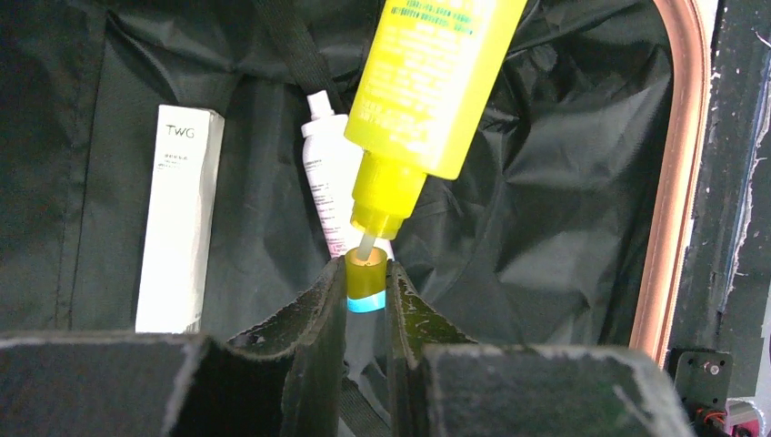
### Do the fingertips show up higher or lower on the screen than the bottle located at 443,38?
Lower.

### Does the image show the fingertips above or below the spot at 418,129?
Below.

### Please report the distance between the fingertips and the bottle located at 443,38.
3.2in.

